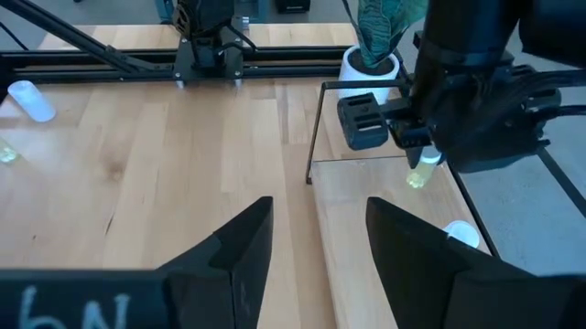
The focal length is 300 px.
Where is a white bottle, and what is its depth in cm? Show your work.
Position in the image: (23, 90)
Edge pixels: (23, 109), (41, 93)
Apparent span = √((41 − 23)² + (109 − 93)²) = 24 px
Physical span ≈ 3.6 cm
Depth = focal length × physical span ÷ apparent span = 300 × 3.6 ÷ 24 = 45.0 cm
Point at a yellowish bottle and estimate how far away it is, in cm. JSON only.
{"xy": [419, 174], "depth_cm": 34.7}
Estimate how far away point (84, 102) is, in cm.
51.8
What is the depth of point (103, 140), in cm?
47.2
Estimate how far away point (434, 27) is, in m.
0.21
